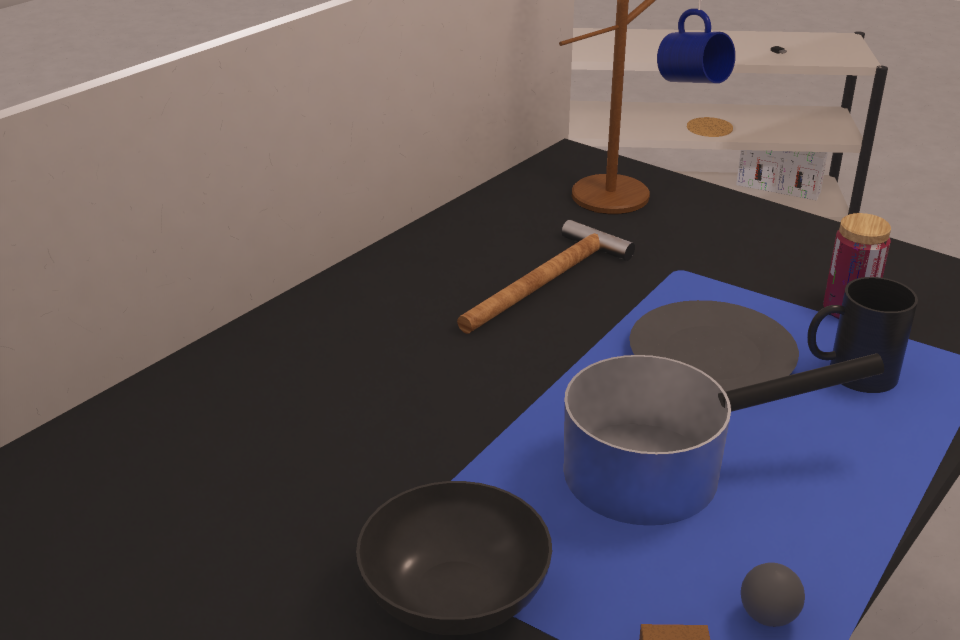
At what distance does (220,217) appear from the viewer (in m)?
1.394

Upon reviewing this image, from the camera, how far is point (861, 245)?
4.592 feet

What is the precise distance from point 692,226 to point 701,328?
11.40 inches

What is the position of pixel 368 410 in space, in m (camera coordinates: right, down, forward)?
(-0.129, 0.105, 1.307)

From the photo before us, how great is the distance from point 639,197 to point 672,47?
0.240 meters

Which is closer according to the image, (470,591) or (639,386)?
(470,591)

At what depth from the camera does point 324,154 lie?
1.502 metres

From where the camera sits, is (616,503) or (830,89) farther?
(830,89)

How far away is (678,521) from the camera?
114.6 cm

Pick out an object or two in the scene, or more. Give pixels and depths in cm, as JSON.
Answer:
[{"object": "hammer", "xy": [548, 271], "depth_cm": 153.2}, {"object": "pot", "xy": [664, 422], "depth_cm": 126.4}]

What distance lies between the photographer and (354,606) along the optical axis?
3.453ft

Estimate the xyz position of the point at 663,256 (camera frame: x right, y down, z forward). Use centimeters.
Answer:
(26.2, -9.1, 161.0)

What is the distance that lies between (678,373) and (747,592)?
28.4cm

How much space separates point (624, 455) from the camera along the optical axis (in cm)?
109.7

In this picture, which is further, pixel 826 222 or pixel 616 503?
pixel 826 222

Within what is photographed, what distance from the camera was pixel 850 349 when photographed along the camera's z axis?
1.316 metres

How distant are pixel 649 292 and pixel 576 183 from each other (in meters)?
0.320

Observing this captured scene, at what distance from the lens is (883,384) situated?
132.5 cm
